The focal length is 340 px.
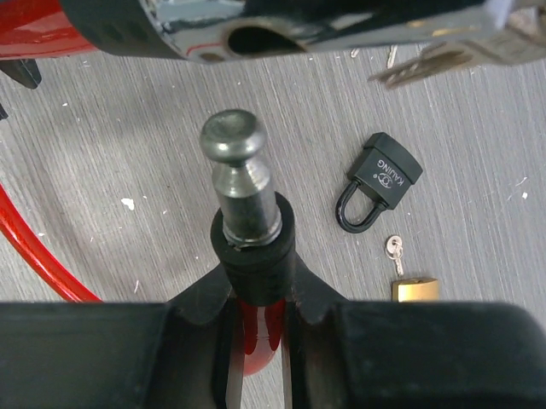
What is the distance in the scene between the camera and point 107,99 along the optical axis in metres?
0.248

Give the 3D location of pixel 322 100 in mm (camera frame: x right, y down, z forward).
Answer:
(49, -97, 300)

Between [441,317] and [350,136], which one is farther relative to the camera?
[350,136]

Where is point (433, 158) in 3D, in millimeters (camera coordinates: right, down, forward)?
(169, -51, 340)

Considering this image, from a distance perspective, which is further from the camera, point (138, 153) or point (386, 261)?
point (386, 261)

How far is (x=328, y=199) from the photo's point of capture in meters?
0.306

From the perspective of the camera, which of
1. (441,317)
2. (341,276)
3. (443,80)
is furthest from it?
(443,80)

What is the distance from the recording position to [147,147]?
25.8cm

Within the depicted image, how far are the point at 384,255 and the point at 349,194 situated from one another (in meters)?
0.076

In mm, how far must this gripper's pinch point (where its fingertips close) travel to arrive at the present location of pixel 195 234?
135

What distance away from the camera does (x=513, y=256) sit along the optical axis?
38.0 centimetres

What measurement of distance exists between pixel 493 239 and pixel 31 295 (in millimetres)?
442

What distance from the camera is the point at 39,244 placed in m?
0.208

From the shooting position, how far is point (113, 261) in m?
0.254

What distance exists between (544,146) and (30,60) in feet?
1.606

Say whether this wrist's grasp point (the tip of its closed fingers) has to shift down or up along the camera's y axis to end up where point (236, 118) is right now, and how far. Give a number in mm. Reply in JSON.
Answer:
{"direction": "up", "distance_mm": 34}

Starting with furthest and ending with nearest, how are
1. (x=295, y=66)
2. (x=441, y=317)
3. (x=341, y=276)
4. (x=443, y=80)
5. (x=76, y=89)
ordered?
(x=443, y=80), (x=341, y=276), (x=295, y=66), (x=76, y=89), (x=441, y=317)

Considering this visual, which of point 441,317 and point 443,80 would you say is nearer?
point 441,317

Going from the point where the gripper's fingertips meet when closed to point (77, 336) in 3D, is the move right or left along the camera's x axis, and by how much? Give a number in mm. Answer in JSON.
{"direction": "left", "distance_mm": 16}

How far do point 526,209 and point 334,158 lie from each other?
25.5 centimetres

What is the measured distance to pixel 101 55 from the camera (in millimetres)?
245

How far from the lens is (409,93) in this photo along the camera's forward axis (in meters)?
0.328

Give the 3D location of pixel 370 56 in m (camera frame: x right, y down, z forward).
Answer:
(0.096, -0.143, 0.313)

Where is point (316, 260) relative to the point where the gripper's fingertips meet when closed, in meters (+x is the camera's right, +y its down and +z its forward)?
(0.045, 0.029, 0.155)

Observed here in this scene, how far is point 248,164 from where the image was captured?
62mm

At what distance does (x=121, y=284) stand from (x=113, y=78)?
0.156 metres

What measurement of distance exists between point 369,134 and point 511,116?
7.33 inches
